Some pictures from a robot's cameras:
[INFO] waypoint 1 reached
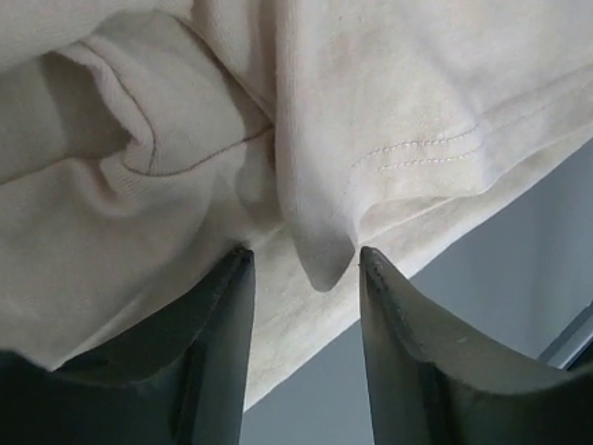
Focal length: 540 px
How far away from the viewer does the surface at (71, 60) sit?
It's 0.100 meters away.
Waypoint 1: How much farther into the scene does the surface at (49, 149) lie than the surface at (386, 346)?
Close to 0.022 meters.
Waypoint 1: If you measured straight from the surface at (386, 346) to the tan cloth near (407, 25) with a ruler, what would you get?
approx 0.091 meters
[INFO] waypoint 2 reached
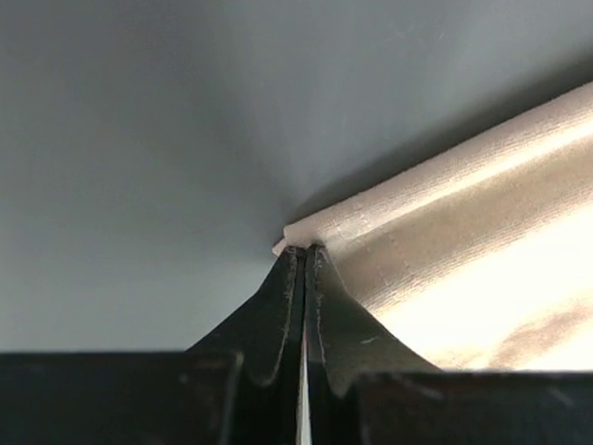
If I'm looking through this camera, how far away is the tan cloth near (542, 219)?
Maybe 0.144 meters.
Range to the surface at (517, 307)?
Approximately 0.167 meters.
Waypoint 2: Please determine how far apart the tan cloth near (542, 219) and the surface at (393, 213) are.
Looks like 0.041 meters.
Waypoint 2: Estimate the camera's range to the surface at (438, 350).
I'd say 0.175 meters.
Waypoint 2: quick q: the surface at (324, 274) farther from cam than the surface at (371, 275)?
Nope
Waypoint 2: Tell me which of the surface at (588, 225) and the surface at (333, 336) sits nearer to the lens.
The closer one is the surface at (333, 336).
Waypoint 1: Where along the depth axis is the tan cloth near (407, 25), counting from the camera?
About 0.140 meters.
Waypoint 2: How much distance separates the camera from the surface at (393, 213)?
I'd estimate 0.141 meters.
